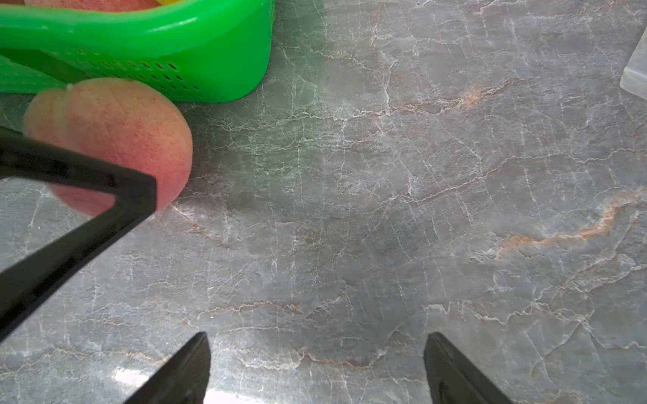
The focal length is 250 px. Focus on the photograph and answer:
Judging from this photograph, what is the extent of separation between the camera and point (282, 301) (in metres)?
0.16

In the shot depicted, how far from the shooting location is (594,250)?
0.556 feet

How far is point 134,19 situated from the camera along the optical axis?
0.292ft

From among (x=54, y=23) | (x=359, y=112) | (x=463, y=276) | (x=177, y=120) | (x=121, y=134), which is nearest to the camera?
(x=54, y=23)

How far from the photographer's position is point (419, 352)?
0.15 m

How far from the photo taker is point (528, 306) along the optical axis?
0.16 m

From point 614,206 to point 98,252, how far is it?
0.28 m

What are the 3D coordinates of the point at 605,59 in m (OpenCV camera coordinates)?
(0.212, -0.100, 0.201)

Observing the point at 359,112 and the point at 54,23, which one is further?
the point at 359,112

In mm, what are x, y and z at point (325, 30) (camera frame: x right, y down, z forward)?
(1, -128, 206)

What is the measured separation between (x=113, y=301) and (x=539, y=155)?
0.985 ft

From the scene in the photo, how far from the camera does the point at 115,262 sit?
165mm

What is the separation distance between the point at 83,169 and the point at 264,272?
0.11m

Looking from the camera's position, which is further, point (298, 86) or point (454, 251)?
point (298, 86)

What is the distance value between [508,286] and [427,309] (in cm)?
5.3

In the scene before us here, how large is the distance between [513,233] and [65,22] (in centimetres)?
24.5

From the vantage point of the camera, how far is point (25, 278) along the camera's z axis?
69 millimetres

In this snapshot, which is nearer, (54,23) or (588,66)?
(54,23)

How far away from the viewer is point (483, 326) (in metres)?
0.16

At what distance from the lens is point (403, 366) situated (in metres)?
0.15

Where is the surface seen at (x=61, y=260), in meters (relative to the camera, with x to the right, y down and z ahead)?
(-0.081, 0.017, 0.076)

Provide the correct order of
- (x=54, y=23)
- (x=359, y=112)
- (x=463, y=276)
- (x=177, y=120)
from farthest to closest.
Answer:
(x=359, y=112)
(x=463, y=276)
(x=177, y=120)
(x=54, y=23)

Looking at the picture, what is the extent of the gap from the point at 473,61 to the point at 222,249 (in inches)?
8.84
